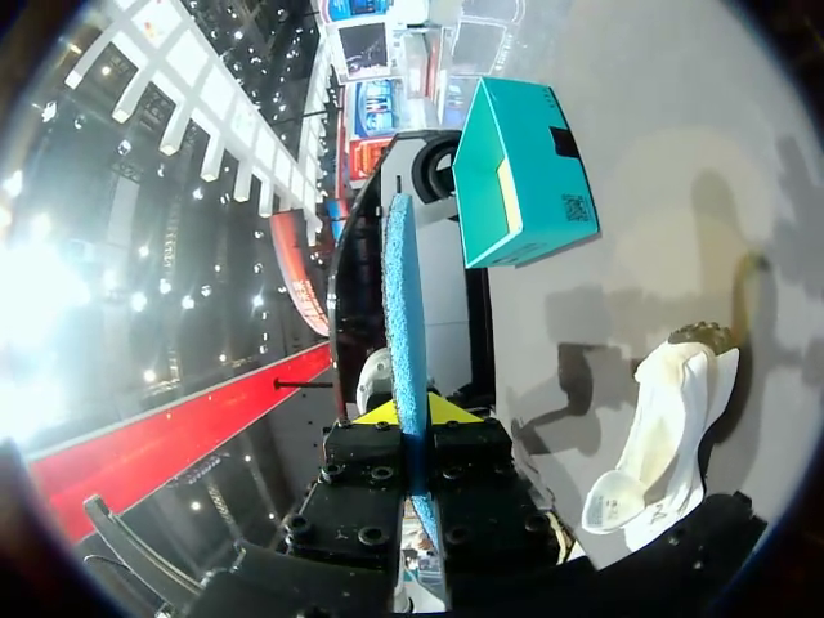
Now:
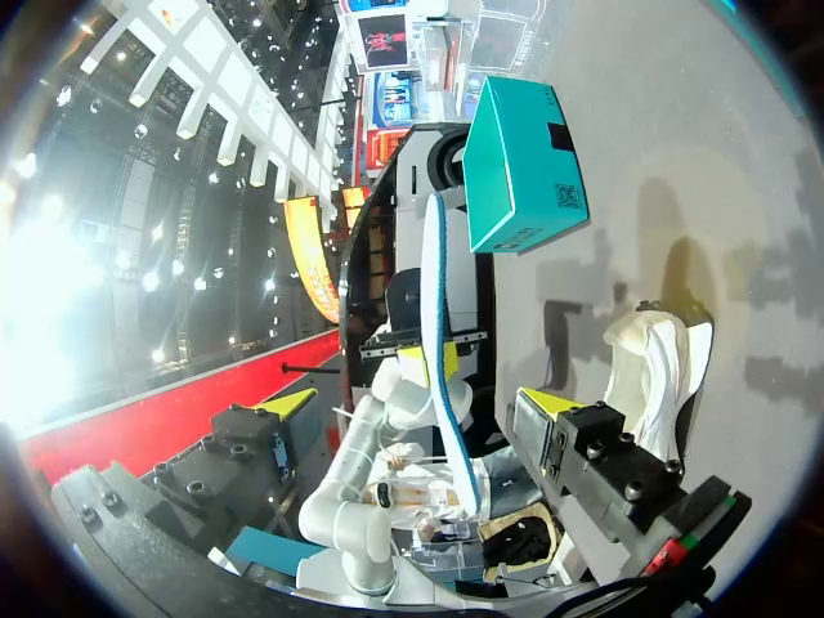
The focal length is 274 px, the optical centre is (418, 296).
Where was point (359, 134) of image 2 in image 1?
[342, 145]
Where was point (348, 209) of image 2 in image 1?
[333, 221]
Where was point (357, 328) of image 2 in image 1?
[348, 341]
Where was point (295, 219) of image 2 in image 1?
[280, 233]
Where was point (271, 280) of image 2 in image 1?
[258, 295]
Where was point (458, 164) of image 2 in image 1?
[445, 171]
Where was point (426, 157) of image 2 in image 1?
[411, 166]
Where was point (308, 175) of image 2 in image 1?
[292, 188]
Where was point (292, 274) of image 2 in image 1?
[280, 289]
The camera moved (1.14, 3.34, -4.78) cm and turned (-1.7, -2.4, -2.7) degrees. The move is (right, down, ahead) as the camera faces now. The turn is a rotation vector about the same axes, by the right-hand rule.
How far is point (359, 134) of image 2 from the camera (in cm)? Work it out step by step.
Same point in image 1: (342, 145)
Lens distortion: too large to triangulate
Depth ≈ 650.2 cm
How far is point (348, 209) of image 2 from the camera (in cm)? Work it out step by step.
Same point in image 1: (333, 221)
Lens distortion: small
Corrected for the turn = (333, 221) rotated by (1.7, 2.4, 2.7) degrees = (349, 209)
Parallax in x = 349 − 348 = 1 px, too small to triangulate
Depth ≈ 646.0 cm
